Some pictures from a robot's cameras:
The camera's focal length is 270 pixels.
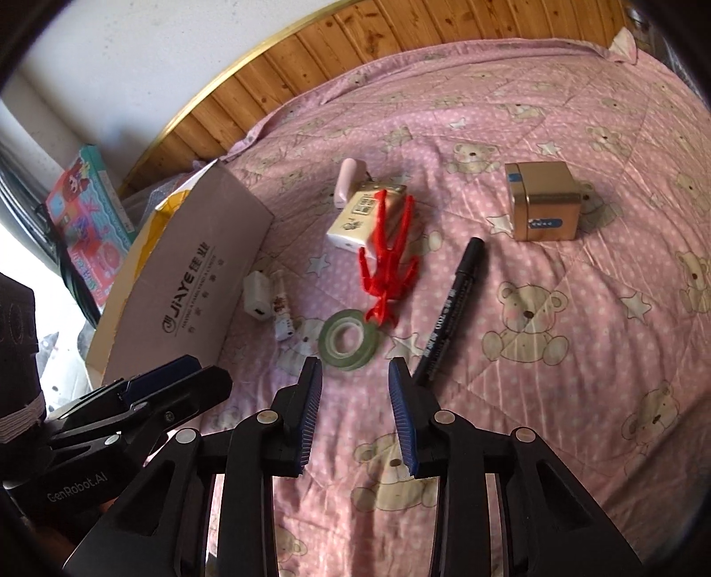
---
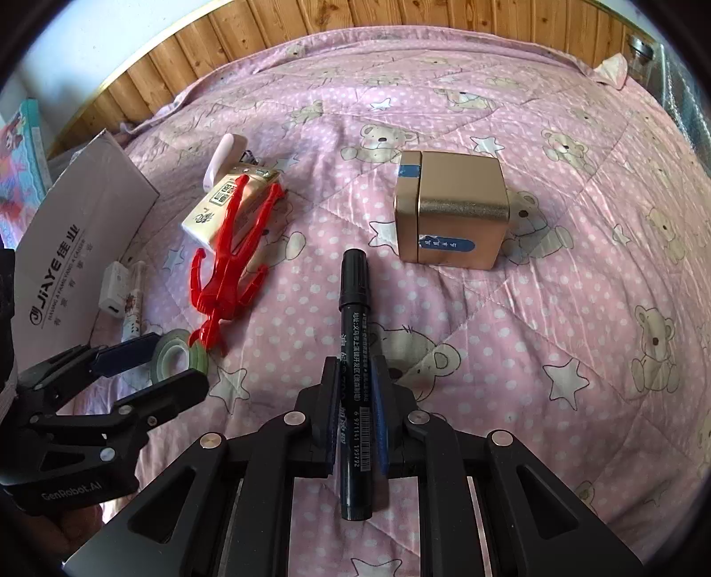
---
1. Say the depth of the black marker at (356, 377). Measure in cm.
I'd estimate 11.4 centimeters.
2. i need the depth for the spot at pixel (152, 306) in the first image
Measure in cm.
Roughly 21.5 centimeters from the viewpoint.
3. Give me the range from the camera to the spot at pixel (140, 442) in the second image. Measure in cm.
8.3 centimeters.
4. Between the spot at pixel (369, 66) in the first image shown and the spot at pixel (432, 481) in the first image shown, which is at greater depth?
The spot at pixel (369, 66) in the first image shown sits farther back.
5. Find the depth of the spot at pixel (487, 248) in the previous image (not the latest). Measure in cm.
19.3 centimeters or so.
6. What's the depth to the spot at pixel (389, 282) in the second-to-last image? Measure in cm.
The spot at pixel (389, 282) in the second-to-last image sits about 20.5 centimeters away.
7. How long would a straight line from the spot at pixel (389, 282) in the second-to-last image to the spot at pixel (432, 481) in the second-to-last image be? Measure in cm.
approx 14.4 centimeters
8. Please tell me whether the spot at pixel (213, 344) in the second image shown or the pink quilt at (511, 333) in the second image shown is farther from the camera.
The spot at pixel (213, 344) in the second image shown is the farther one.
